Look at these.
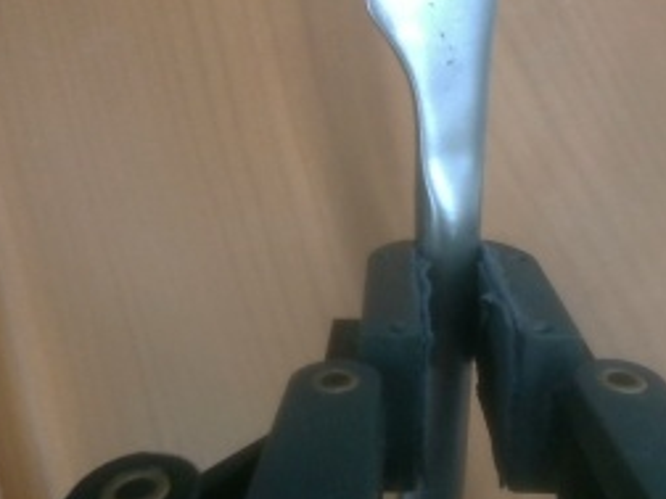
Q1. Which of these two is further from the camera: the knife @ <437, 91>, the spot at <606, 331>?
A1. the spot at <606, 331>

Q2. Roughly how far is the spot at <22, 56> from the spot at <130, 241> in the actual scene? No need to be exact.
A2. approx. 0.07m

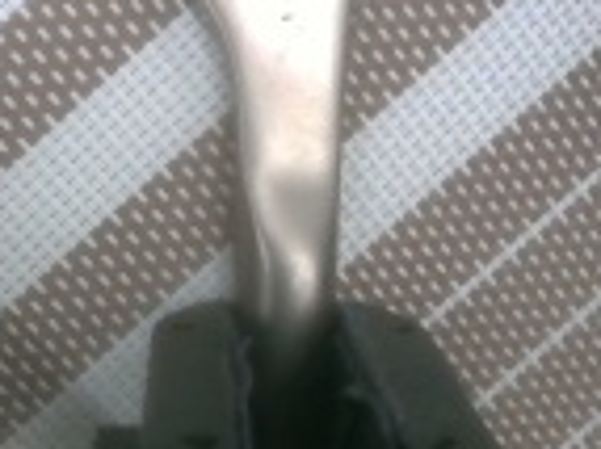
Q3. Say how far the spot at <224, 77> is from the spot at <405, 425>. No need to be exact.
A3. approx. 0.04m

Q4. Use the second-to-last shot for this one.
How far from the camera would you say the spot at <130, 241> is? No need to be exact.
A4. approx. 0.17m

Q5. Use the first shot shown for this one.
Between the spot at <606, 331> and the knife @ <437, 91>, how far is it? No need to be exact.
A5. approx. 0.09m

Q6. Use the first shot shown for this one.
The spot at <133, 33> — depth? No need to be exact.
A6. approx. 0.18m

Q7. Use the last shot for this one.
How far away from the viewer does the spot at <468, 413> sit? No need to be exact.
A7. approx. 0.08m

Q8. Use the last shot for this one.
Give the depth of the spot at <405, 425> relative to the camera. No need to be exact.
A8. approx. 0.07m

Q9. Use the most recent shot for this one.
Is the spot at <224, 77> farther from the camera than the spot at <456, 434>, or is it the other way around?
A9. the spot at <224, 77>

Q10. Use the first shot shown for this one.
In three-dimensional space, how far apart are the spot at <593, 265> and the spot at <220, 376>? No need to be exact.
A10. approx. 0.11m

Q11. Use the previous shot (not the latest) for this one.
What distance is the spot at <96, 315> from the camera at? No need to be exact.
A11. approx. 0.17m

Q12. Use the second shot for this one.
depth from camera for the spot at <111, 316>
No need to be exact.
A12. approx. 0.11m

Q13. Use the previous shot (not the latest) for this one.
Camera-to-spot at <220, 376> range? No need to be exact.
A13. approx. 0.16m

